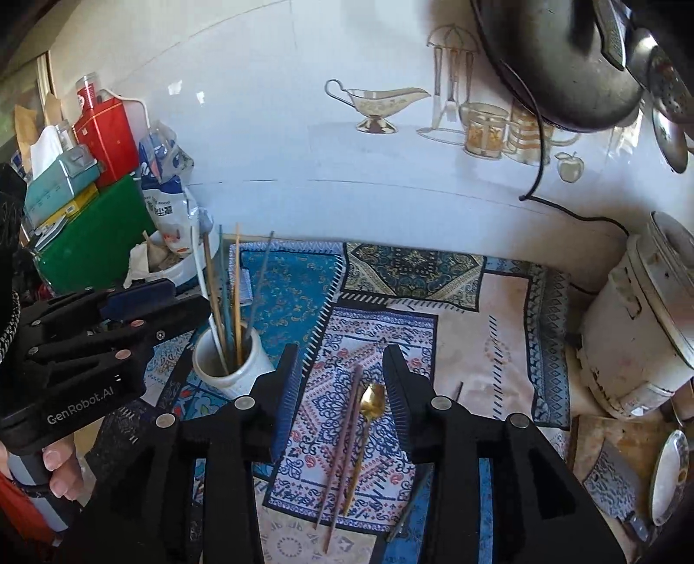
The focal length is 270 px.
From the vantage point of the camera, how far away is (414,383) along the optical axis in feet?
0.300

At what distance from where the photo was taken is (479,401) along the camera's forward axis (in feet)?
1.019

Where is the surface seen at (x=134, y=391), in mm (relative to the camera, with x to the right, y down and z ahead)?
(-78, 40, 74)

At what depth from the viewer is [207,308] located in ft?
0.456

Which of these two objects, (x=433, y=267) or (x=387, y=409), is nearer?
(x=387, y=409)

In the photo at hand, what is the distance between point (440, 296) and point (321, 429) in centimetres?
28.9

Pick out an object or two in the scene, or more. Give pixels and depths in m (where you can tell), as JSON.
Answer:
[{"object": "white holder cup", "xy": [223, 378]}, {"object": "thin dark stick", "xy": [410, 503], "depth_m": 0.233}, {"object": "gold spoon", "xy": [373, 399], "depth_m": 0.324}, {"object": "patterned desk", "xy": [490, 304], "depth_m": 0.414}]

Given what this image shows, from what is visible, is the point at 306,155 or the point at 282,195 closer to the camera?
the point at 306,155

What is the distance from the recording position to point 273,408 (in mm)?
77

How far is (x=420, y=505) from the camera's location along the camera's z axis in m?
0.230

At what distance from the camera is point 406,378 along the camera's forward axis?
0.309 feet

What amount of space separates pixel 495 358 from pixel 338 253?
1.039 feet

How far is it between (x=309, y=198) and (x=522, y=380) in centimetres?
44.5

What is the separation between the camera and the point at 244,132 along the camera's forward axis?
0.358m

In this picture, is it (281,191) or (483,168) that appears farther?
(281,191)

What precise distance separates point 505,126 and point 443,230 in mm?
194

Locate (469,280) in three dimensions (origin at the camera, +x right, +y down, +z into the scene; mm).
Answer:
(227, -11, 428)

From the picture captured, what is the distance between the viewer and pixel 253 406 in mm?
76
